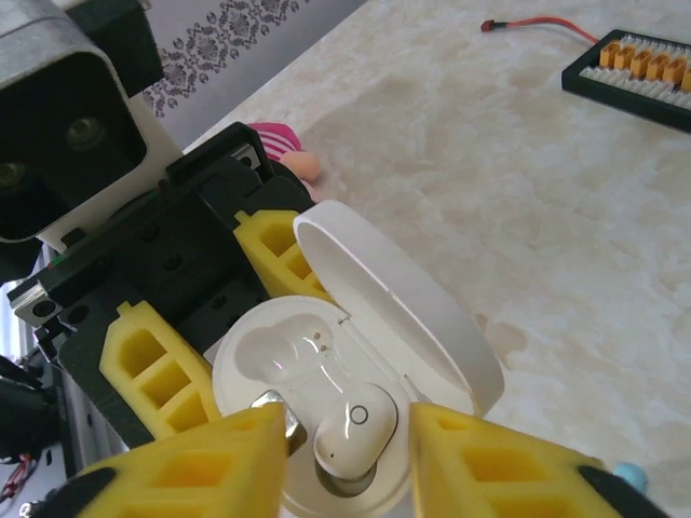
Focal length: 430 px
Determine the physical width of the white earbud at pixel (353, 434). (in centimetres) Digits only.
1.4
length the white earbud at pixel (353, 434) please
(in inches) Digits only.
0.8
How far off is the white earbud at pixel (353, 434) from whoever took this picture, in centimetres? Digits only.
9.1
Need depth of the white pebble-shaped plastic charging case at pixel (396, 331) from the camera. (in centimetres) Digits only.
10.4
